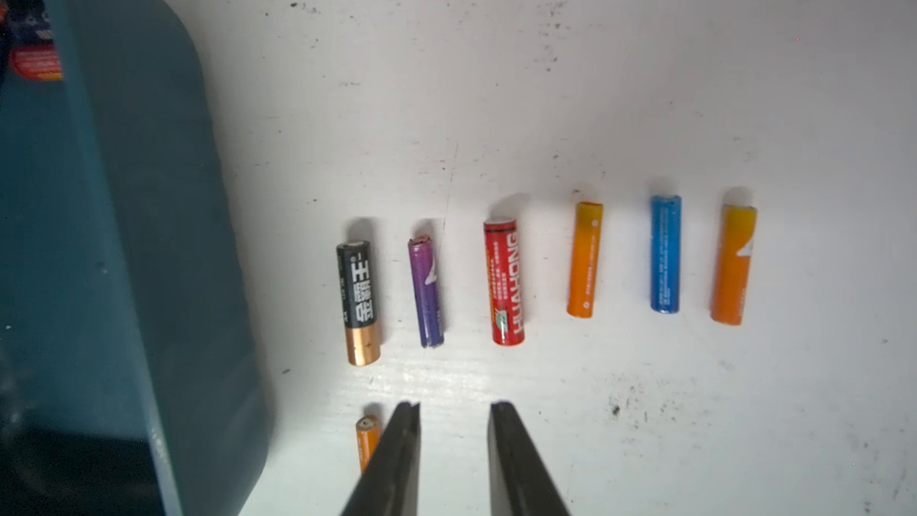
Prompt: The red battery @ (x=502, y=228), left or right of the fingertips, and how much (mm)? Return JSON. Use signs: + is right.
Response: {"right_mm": 21}

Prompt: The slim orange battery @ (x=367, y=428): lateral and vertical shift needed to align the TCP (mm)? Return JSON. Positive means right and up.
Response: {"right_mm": -35, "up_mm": -66}

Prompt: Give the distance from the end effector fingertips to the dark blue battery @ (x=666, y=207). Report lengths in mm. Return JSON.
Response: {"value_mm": 108}

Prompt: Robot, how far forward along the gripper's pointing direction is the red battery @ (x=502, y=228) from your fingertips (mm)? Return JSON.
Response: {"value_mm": 63}

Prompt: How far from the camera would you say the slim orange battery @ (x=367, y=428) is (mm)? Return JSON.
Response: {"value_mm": 165}

